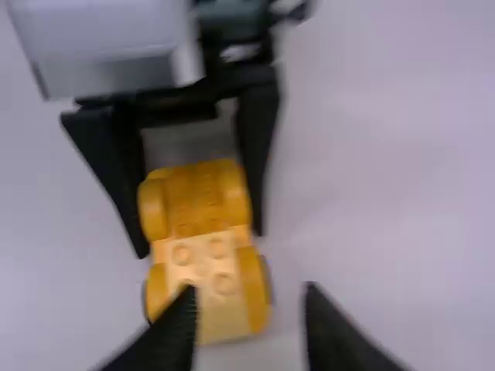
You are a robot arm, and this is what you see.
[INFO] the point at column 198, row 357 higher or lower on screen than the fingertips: lower
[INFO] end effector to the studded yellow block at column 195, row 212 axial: 2.3 in
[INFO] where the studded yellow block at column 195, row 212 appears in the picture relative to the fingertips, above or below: above
